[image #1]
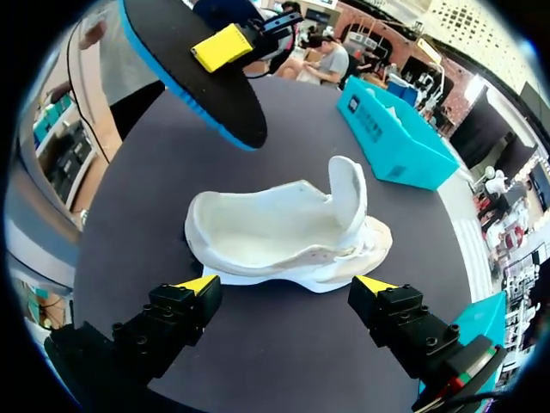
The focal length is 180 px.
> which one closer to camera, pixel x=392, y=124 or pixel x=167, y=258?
Pixel x=167, y=258
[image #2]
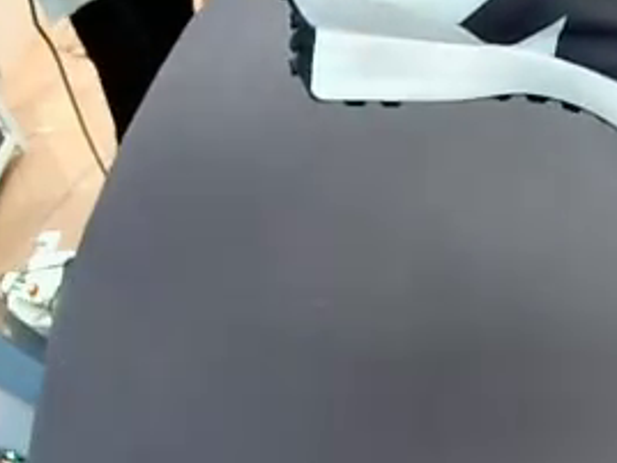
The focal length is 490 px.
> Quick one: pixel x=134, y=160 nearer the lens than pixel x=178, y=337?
No
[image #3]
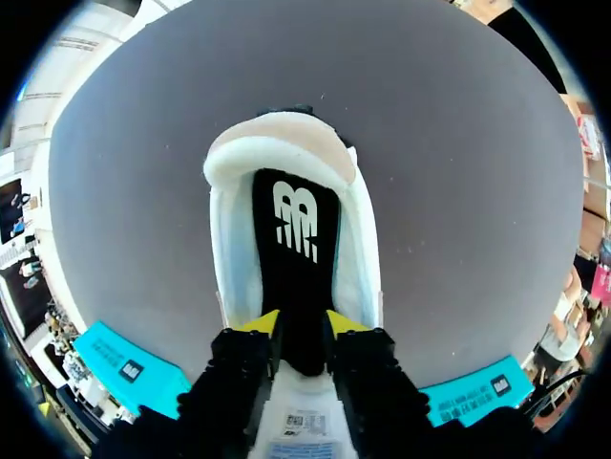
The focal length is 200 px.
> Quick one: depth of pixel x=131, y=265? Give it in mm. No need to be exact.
221 mm
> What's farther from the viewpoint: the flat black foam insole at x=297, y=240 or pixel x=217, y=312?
Pixel x=217, y=312
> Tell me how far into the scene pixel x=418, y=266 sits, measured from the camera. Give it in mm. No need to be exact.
180 mm
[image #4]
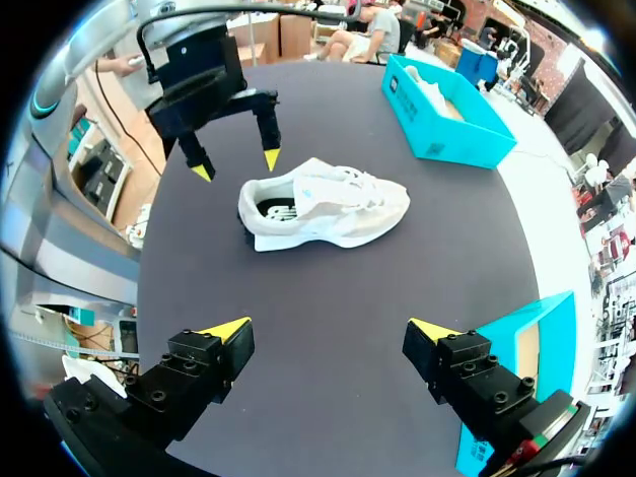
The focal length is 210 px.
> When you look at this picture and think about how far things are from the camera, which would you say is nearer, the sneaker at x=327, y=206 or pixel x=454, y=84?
The sneaker at x=327, y=206
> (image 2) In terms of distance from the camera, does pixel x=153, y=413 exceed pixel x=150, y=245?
No
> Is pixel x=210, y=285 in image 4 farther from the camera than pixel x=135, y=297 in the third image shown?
Yes
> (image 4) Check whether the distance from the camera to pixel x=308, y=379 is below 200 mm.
No
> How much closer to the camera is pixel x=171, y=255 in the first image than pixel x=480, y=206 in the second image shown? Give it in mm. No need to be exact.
208 mm
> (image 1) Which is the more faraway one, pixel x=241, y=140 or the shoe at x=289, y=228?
The shoe at x=289, y=228
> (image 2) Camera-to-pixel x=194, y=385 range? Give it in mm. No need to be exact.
369 mm
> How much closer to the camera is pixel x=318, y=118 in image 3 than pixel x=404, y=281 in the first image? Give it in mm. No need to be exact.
123 mm
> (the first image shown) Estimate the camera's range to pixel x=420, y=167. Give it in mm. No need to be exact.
361 mm
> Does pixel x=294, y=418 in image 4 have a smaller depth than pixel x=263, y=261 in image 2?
Yes
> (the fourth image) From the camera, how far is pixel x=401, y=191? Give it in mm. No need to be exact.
344 mm
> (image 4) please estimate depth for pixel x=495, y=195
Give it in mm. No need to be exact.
432 mm
